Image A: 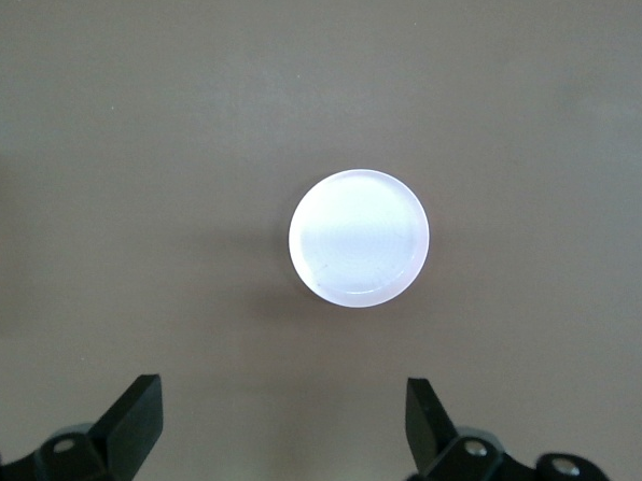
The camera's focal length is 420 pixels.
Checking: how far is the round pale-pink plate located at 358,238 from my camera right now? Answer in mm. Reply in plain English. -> The round pale-pink plate located at 358,238 sits about 563 millimetres away.
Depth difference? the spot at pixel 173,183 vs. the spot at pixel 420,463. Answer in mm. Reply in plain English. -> It's 415 millimetres farther away.
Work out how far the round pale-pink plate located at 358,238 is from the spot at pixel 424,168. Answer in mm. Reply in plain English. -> About 128 millimetres, straight-line.
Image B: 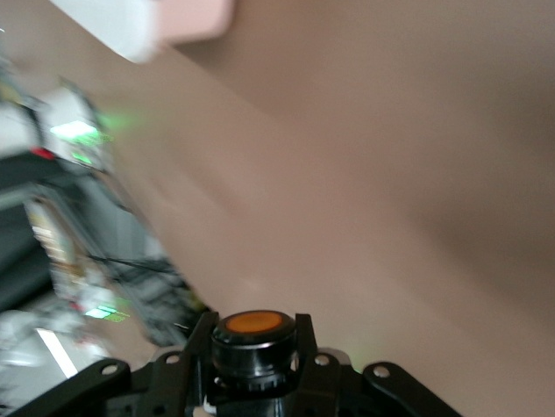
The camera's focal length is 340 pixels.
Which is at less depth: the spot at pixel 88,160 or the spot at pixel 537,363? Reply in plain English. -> Pretty sure it's the spot at pixel 537,363.
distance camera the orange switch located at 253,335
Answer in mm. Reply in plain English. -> The orange switch located at 253,335 sits about 150 millimetres away.
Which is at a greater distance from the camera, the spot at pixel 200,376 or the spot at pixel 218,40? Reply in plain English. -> The spot at pixel 218,40 sits farther back.
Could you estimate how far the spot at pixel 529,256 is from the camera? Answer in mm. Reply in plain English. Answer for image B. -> It's 332 millimetres away.
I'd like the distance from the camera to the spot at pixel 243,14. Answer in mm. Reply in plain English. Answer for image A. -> 512 millimetres from the camera.
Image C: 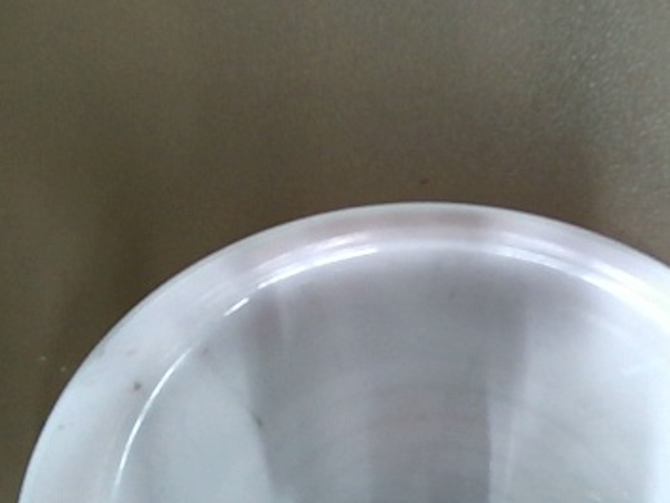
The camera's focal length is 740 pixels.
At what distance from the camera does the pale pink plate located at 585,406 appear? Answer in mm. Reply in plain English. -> About 149 millimetres from the camera.
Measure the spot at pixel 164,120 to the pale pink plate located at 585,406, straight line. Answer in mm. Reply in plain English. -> Straight line: 109 millimetres.
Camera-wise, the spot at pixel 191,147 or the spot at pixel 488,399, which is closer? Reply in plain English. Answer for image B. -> The spot at pixel 488,399 is closer to the camera.
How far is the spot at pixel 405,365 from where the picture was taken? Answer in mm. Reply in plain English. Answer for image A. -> About 603 millimetres.
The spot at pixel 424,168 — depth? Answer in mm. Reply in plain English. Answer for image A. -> 554 millimetres or so.
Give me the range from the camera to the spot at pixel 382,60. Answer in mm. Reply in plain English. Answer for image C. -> 154 millimetres, roughly.
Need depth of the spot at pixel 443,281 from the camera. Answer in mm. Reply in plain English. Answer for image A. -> Maybe 583 millimetres.
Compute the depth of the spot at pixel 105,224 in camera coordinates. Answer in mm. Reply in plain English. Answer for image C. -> Roughly 172 millimetres.
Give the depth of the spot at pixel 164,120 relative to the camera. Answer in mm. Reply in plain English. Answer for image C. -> Estimated at 166 millimetres.
